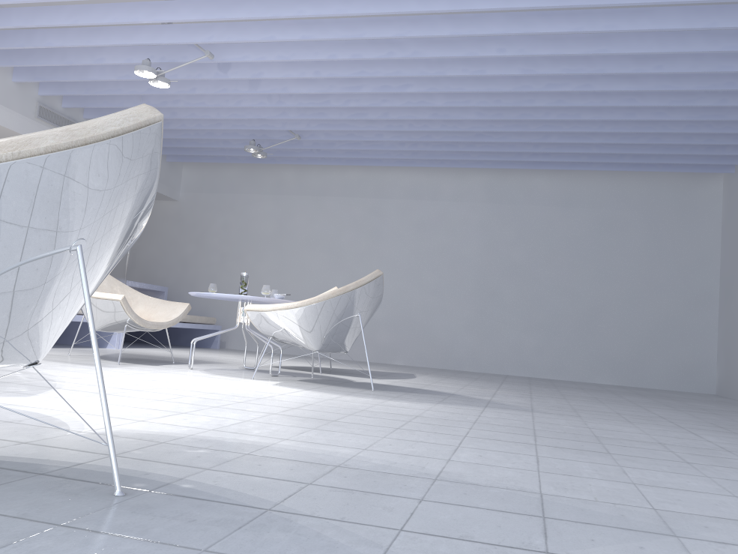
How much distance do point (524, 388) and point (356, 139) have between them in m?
3.30

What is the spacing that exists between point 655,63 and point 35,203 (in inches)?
193

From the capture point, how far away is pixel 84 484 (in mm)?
1304

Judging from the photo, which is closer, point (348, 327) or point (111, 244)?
point (111, 244)

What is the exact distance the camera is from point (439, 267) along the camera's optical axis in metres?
8.44

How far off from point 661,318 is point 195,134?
585cm

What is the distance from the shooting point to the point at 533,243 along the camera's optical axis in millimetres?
8211

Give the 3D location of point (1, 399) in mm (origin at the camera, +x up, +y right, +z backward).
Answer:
(-439, -1321, -2383)

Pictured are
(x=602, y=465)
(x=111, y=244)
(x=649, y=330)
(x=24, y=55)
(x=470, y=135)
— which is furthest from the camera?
(x=649, y=330)

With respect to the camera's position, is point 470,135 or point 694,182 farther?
point 694,182

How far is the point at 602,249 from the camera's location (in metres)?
8.02

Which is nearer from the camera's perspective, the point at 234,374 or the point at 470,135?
the point at 234,374

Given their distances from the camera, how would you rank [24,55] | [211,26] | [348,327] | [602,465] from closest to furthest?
1. [602,465]
2. [348,327]
3. [211,26]
4. [24,55]

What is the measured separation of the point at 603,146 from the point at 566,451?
17.9ft

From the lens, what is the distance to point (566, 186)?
8193 mm

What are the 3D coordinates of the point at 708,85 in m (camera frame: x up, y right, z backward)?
(1.49, 2.64, -5.19)

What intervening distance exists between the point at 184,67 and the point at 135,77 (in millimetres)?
485

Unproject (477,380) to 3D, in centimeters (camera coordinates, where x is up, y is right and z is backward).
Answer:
(-98, 103, -631)

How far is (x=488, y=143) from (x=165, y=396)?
5.31 metres

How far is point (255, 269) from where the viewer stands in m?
9.02

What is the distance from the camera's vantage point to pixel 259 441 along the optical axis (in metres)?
1.95

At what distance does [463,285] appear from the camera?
835 cm

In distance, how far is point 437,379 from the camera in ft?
19.3
